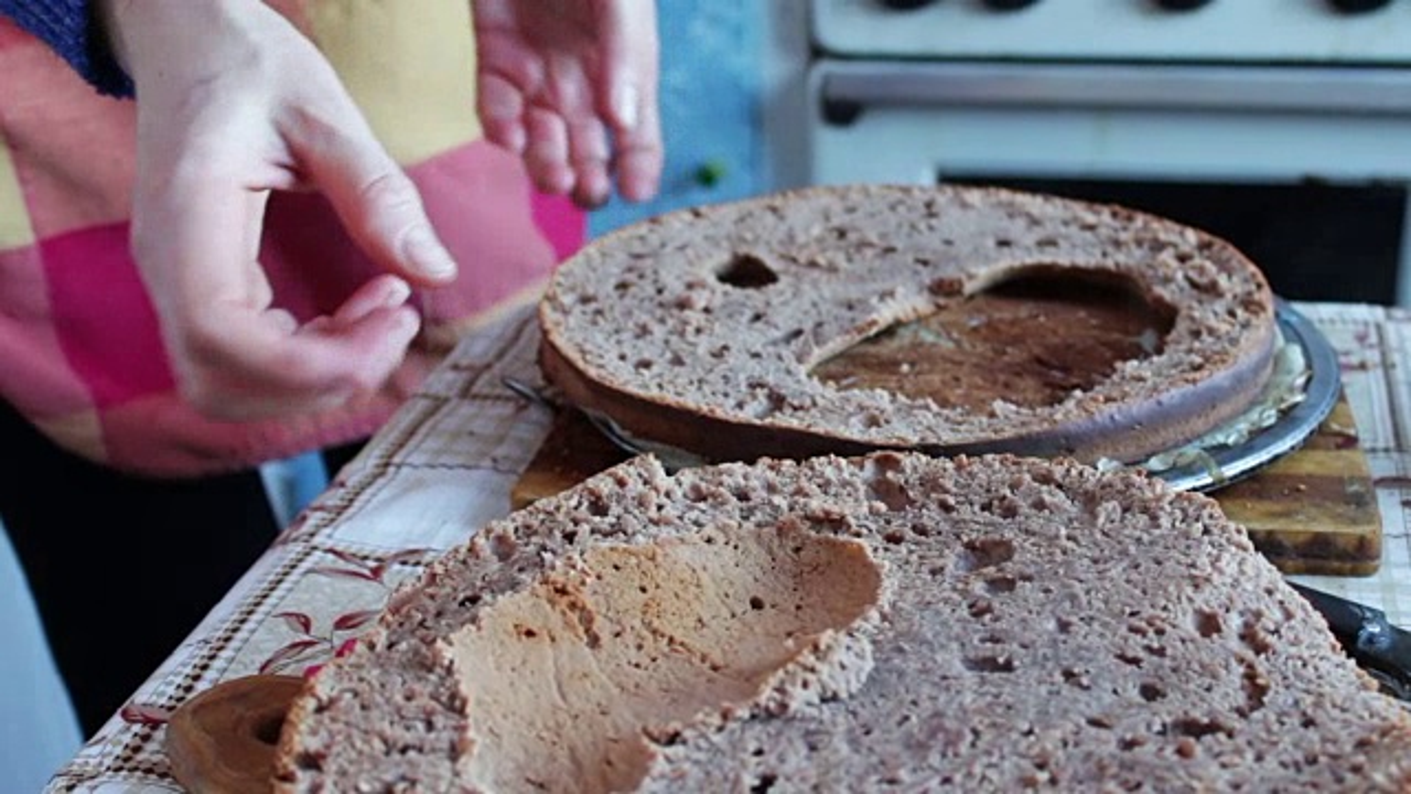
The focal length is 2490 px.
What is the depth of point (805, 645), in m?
0.661
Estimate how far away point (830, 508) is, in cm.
71.3
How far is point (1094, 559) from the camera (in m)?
0.690
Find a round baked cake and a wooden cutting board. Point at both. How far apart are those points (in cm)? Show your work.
Round baked cake: at (876, 272), depth ≈ 90.1 cm
Wooden cutting board: at (1041, 369), depth ≈ 83.2 cm
Gap in the image plane ≈ 6.2 cm
Depth gap = 90.1 - 83.2 = 6.9 cm
Total distance = sqrt(gap in the image plane^2 + depth gap^2) = sqrt(6.2^2 + 6.9^2) = 9.3 cm
